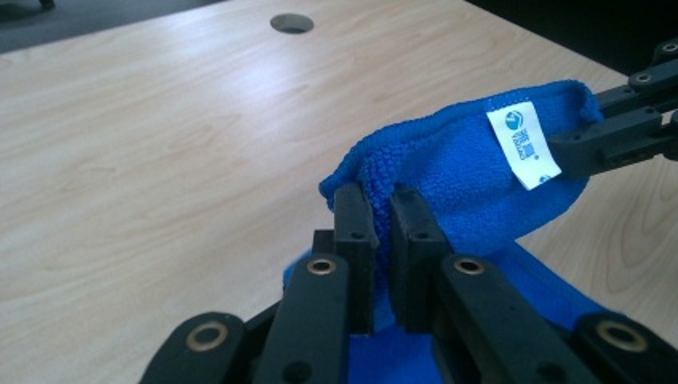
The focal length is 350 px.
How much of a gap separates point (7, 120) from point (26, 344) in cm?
18.1

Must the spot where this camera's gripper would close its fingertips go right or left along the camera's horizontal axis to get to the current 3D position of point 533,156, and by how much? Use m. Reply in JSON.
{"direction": "right", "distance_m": 0.063}

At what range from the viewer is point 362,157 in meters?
0.099

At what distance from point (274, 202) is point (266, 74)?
15.0 centimetres

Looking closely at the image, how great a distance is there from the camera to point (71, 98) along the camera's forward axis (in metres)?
0.276

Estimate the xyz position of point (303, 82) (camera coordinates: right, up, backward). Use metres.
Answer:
(-0.034, 0.102, -0.322)

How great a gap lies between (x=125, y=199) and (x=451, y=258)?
22.1cm

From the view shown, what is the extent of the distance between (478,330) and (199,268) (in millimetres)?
179

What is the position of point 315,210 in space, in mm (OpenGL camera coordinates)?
(-16, -12, -232)

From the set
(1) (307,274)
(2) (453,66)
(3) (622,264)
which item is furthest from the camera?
(2) (453,66)

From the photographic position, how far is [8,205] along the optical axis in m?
0.211

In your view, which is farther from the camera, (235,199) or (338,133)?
(338,133)

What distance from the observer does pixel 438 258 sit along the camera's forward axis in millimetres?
74

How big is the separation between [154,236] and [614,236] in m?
0.310

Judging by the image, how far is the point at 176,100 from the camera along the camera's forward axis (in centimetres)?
28.9

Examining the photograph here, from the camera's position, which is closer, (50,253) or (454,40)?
(50,253)

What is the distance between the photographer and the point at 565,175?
0.144m

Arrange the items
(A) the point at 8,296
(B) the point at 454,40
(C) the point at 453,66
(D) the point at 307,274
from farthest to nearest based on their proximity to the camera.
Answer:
(B) the point at 454,40, (C) the point at 453,66, (A) the point at 8,296, (D) the point at 307,274

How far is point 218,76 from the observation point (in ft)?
1.032

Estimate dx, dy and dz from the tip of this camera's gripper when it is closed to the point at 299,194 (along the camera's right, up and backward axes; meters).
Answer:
(-0.037, 0.006, -0.126)

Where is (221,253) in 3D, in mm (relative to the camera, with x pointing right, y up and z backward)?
(-70, -36, -206)

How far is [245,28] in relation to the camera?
14.75 inches

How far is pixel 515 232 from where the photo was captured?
140 mm

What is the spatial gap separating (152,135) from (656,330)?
13.97 inches

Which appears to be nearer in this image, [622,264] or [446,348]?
[446,348]

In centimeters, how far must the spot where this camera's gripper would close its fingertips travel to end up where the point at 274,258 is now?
11.0

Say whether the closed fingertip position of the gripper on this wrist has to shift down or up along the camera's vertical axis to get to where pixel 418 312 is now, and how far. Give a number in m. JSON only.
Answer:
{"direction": "down", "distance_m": 0.019}
